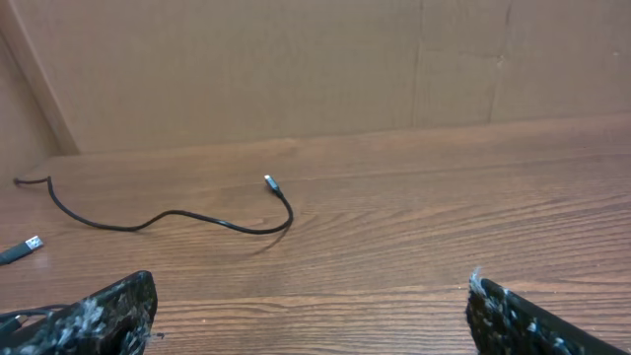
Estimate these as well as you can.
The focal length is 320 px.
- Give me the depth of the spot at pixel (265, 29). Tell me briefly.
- The depth is 53.5 centimeters.
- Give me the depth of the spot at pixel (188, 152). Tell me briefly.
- The depth is 60.9 centimeters.
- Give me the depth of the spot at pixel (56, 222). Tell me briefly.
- The depth is 44.0 centimeters.
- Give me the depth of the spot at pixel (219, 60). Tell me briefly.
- The depth is 56.0 centimeters.
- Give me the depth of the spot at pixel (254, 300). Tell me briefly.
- The depth is 29.9 centimeters.
